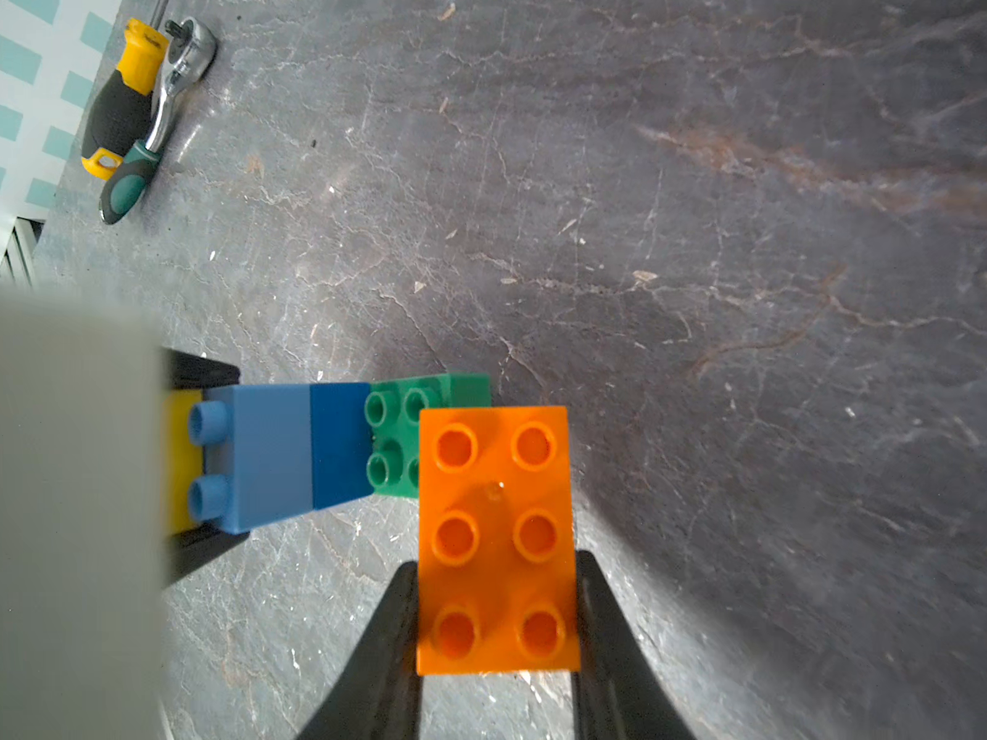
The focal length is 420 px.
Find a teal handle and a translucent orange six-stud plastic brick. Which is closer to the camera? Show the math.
Teal handle: pixel (132, 176), depth ~ 29.5 cm
Translucent orange six-stud plastic brick: pixel (494, 476), depth ~ 8.8 cm
Depths: 8.8 < 29.5
Closer to the camera: translucent orange six-stud plastic brick
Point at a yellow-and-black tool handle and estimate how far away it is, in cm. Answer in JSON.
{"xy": [120, 114], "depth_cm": 29.4}
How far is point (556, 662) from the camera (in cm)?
8.1
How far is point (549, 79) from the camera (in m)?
0.151
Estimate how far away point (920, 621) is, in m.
0.094
